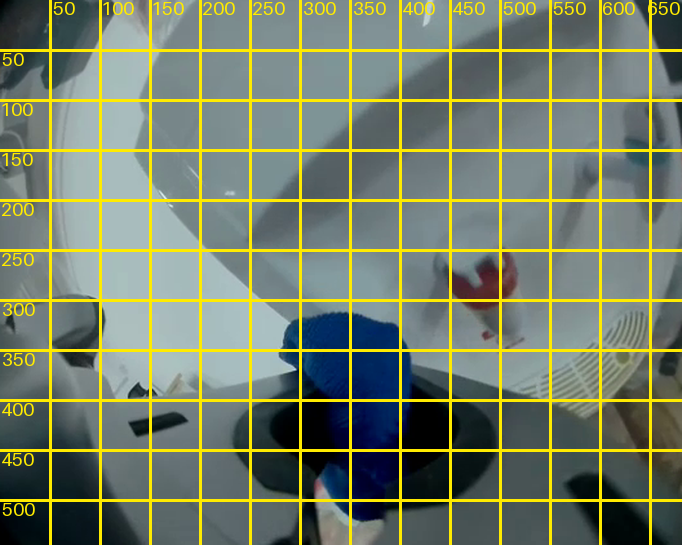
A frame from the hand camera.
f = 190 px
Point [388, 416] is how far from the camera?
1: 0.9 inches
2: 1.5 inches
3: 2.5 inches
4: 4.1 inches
3

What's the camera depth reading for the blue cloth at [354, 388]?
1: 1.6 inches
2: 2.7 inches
2

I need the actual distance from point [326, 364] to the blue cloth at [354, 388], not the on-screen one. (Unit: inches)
0.6 inches

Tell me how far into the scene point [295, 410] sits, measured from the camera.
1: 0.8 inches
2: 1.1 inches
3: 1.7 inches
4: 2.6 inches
4

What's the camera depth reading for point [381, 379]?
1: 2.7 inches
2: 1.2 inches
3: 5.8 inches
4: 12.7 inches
1

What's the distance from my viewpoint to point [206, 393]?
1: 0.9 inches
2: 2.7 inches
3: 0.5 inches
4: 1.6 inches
2

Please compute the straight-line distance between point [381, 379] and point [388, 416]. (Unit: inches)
0.6 inches

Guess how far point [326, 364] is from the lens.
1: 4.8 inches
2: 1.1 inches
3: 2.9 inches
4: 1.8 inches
3

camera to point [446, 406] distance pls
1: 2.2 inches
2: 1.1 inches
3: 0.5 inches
1

